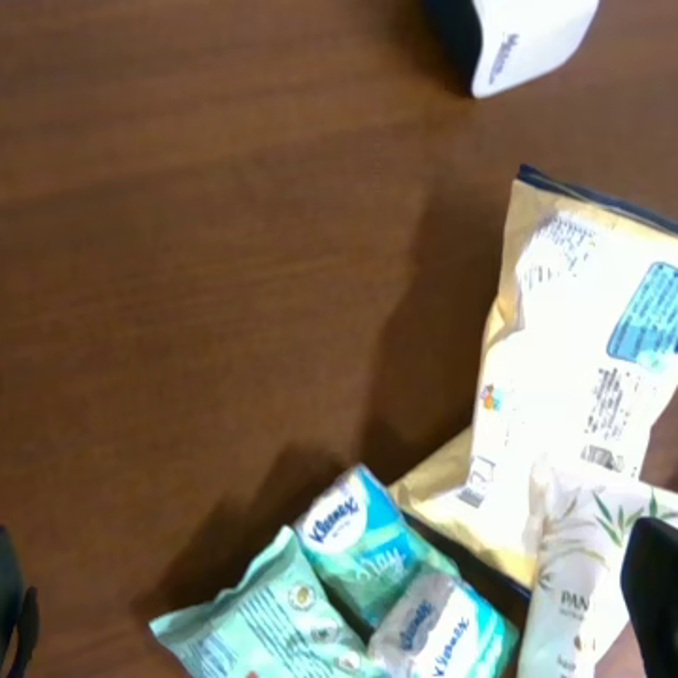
Operator: Figure out the three-component gripper-frame offset to the pale green wipes pack at (272, 631).
[1] left: 2.5 centimetres, then up: 17.7 centimetres, then forward: 12.6 centimetres [2] right: 2.5 centimetres, then down: 17.7 centimetres, then forward: 12.6 centimetres [3] left: 2.5 centimetres, then down: 17.7 centimetres, then forward: 12.6 centimetres [4] right: 2.5 centimetres, then up: 17.7 centimetres, then forward: 12.6 centimetres
Robot: 3
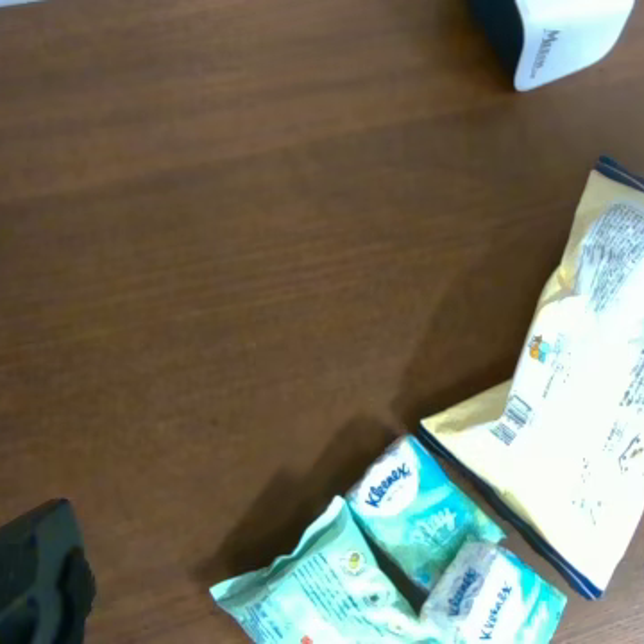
Operator: Figure out the three-component gripper-frame offset to the pale green wipes pack at (321, 598).
[1] left: 2.5 centimetres, then down: 17.7 centimetres, then forward: 12.7 centimetres [2] right: 2.5 centimetres, then up: 17.7 centimetres, then forward: 12.7 centimetres [3] right: 2.5 centimetres, then down: 17.7 centimetres, then forward: 12.7 centimetres [4] left: 2.5 centimetres, then up: 17.7 centimetres, then forward: 12.7 centimetres
Robot: 1
